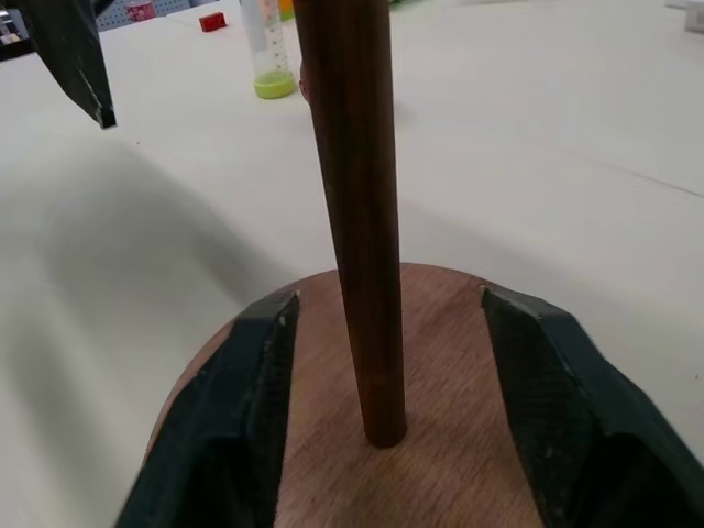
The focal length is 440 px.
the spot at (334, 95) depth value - 67 mm.
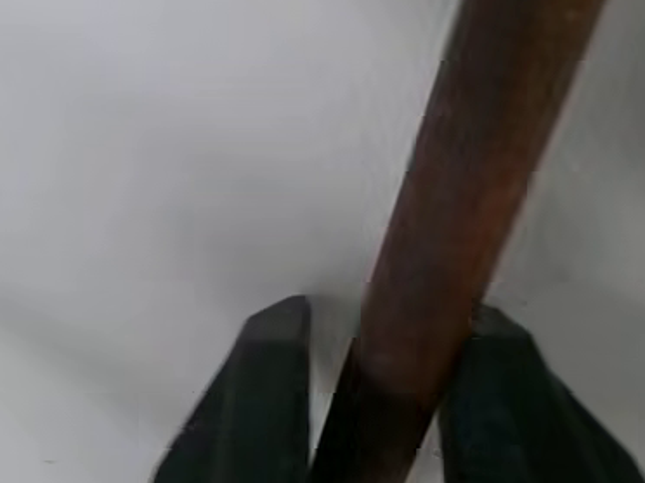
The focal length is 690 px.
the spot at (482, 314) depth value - 87 mm.
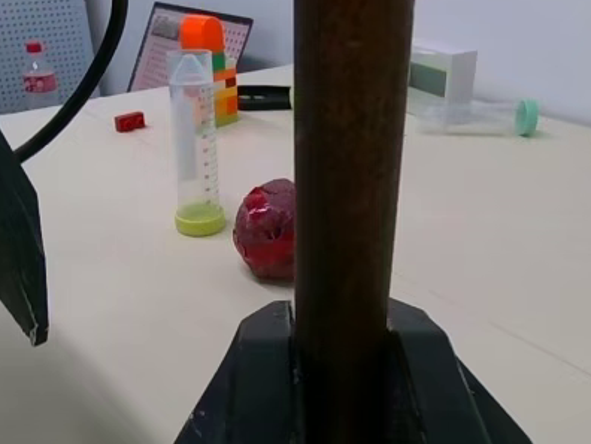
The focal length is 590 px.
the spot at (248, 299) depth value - 347 mm.
